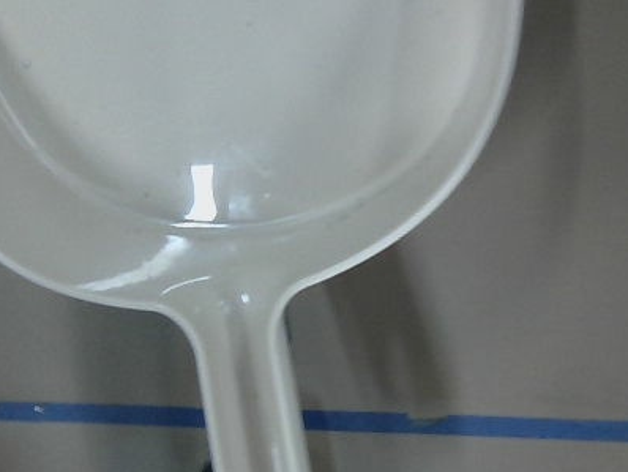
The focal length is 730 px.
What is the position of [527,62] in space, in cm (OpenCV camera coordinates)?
(7.8, -6.4, 26.6)

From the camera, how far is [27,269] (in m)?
0.248

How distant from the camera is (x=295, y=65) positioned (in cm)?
28.1

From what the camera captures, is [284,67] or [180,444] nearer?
[284,67]

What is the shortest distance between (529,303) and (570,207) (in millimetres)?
41

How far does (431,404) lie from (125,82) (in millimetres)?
179

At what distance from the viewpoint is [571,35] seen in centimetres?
26.1

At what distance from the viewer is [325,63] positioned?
0.913ft

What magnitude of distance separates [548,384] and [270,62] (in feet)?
0.554

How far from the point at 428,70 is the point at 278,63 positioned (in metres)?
0.056

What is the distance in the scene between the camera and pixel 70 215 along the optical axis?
27.7 centimetres

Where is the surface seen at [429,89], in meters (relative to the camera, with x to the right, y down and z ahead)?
(0.043, -0.054, 0.271)

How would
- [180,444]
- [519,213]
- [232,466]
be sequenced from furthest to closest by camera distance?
1. [180,444]
2. [519,213]
3. [232,466]

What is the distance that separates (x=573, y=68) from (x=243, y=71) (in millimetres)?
123

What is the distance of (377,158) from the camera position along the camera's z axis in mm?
282

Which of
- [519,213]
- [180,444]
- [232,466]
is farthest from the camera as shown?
[180,444]

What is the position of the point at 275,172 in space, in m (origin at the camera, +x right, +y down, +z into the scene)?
(-0.015, -0.025, 0.291)

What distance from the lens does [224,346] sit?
238 mm

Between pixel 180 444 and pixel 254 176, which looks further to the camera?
pixel 180 444

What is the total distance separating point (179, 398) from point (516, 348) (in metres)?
0.149

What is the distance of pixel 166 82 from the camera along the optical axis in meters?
0.291

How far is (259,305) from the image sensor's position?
242 millimetres

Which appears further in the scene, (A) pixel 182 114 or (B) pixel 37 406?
(B) pixel 37 406
